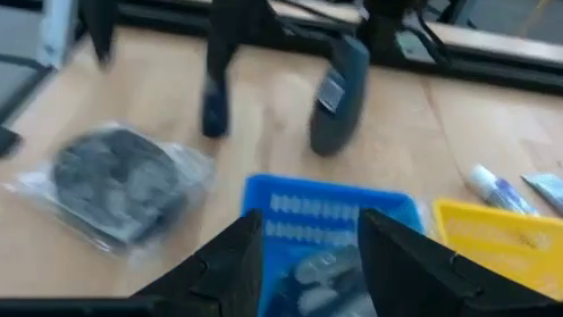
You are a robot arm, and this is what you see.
Does point (257, 291) appear deeper in the image than the blue tray located at (329, 206)? True or false?
False

Depth to point (303, 98), please.
Around 41.2cm

Work out how far point (312, 93) is from the camera's viewpoint.
Around 42.0cm

